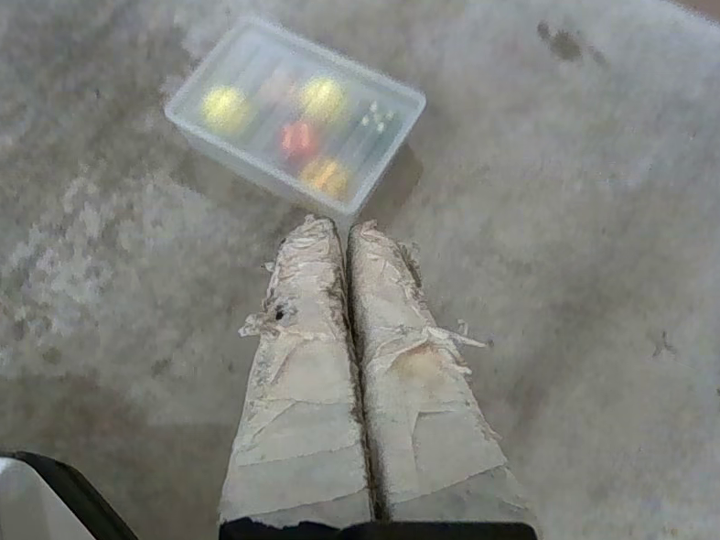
Of the point at (592, 145) and the point at (95, 322), nearest the camera position is the point at (95, 322).
In the real scene, the point at (45, 81) and the point at (418, 136) are separated by 52.2cm, point to point.
The z-distance from the camera to the point at (619, 442) is 65.9cm.
In terms of distance to the camera, between the point at (211, 393) and the point at (45, 81) the larger belongs to the point at (45, 81).
